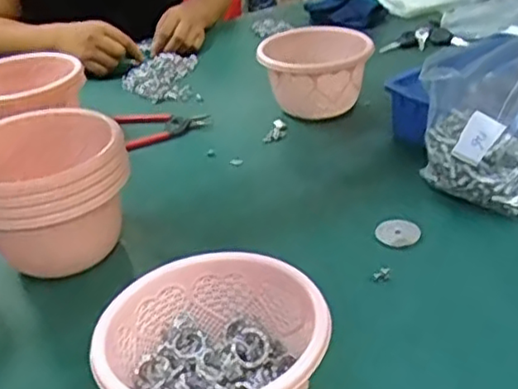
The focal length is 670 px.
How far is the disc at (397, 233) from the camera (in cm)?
66.0
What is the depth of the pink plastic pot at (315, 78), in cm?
90.4
